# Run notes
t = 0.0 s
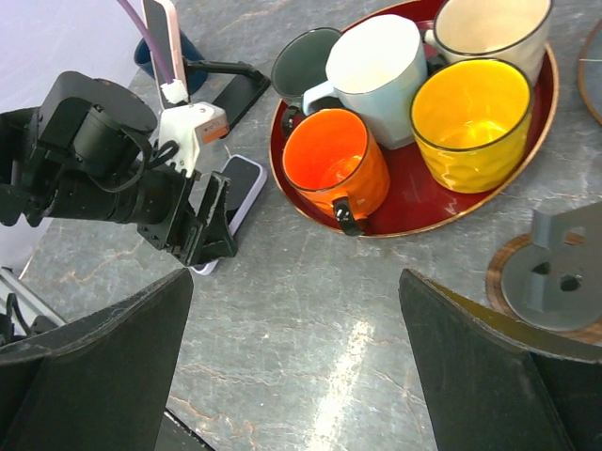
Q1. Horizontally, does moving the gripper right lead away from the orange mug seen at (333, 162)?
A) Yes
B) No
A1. B

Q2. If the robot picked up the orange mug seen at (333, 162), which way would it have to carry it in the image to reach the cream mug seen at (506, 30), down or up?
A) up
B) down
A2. A

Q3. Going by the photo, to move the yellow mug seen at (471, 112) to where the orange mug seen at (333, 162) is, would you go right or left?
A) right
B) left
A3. B

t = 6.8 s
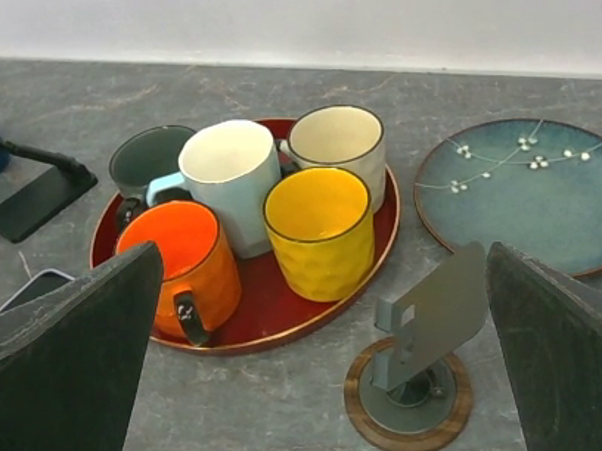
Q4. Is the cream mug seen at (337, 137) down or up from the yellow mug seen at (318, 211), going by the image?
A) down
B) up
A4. B

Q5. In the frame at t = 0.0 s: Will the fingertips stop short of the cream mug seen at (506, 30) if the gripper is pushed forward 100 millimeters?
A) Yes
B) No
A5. A

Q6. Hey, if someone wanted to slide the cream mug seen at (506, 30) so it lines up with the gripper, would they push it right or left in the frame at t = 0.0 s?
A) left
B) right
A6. A

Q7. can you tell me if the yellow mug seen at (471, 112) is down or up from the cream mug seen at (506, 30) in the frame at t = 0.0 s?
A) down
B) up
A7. A

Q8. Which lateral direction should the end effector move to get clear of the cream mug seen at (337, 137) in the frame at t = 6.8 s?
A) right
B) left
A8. B

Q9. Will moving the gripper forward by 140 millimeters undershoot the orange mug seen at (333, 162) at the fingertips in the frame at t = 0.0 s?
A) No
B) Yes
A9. B

